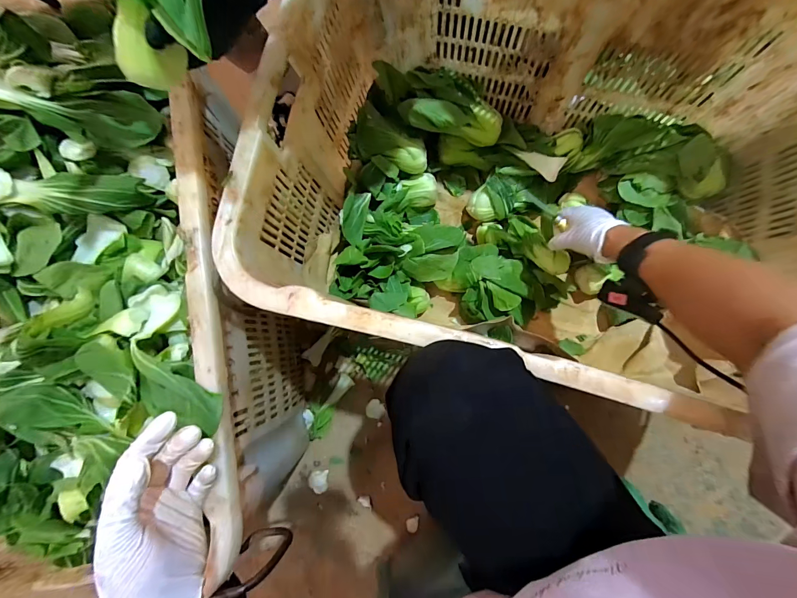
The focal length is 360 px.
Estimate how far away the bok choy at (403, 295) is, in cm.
59.7
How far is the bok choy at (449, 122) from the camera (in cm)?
58.5
